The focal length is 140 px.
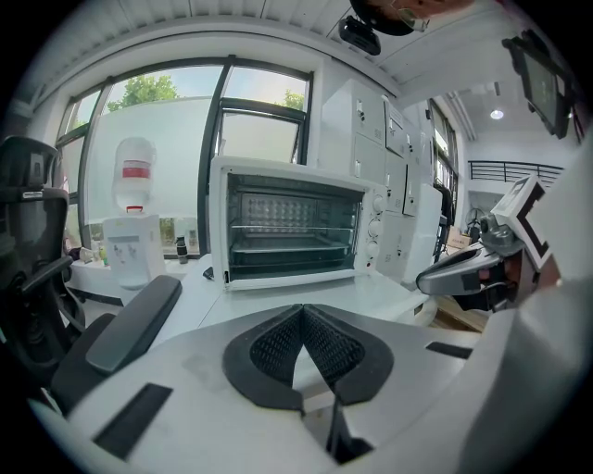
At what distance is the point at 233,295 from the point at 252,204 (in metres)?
0.312

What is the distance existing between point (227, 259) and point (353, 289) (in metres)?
0.306

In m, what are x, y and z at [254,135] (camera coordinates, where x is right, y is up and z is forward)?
(-0.459, 1.010, 1.183)

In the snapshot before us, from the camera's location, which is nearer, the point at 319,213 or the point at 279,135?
the point at 319,213

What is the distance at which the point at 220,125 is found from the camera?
1.031m

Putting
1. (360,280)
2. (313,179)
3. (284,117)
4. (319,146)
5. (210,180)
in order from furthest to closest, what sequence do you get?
(284,117) > (319,146) > (360,280) > (313,179) > (210,180)

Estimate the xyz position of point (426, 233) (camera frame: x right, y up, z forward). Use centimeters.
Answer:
(129.3, 2.9, 114.8)

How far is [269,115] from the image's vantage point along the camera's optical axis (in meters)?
1.120

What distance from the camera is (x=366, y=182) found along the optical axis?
314mm

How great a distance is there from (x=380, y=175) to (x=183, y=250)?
163.9cm

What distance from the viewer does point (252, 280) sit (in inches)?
11.02

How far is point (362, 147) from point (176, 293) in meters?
1.046

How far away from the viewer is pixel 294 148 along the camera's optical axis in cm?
135.0

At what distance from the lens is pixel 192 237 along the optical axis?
118.6 centimetres

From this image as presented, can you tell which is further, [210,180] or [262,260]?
[262,260]

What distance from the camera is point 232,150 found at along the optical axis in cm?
117.6

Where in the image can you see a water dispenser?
[130, 230]

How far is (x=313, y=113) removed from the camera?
3.651 feet
